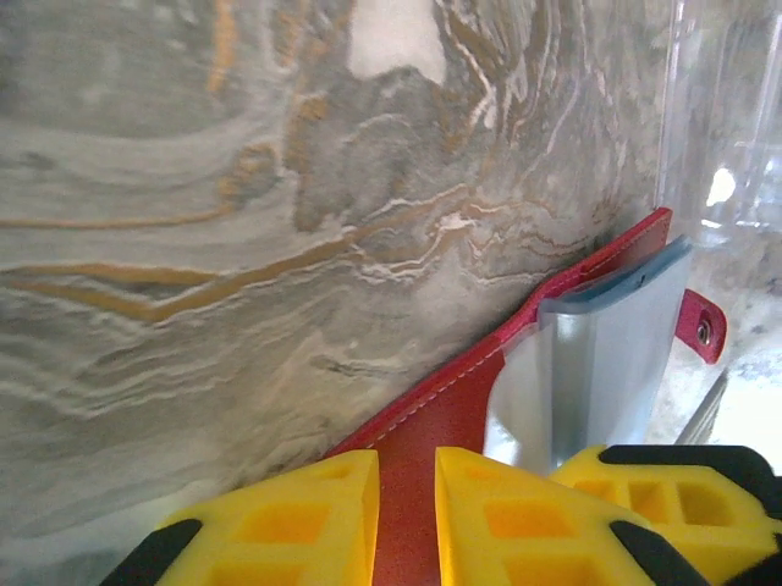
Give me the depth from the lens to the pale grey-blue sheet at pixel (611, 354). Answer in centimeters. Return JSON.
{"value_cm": 13.5}
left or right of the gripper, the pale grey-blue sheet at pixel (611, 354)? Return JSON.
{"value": "right"}
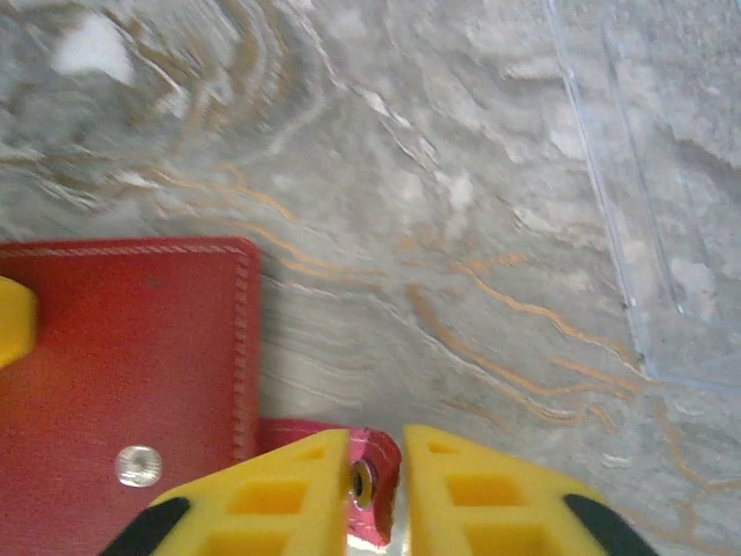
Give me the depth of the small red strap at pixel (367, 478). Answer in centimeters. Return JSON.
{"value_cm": 9.4}
